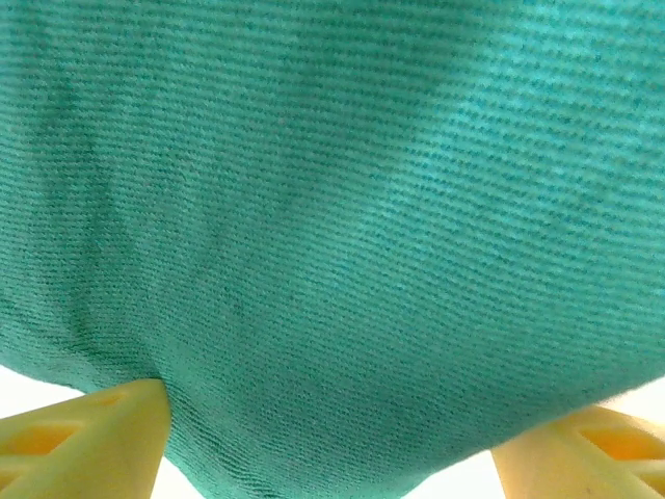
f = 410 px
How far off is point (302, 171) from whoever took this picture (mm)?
Approx. 64 millimeters.

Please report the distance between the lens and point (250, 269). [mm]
Approx. 73 millimeters.

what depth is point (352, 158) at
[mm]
Approx. 61 millimeters.

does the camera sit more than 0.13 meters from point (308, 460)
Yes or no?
No.

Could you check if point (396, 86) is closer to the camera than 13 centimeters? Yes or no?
Yes.

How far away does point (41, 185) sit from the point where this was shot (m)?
Approx. 0.076 meters.

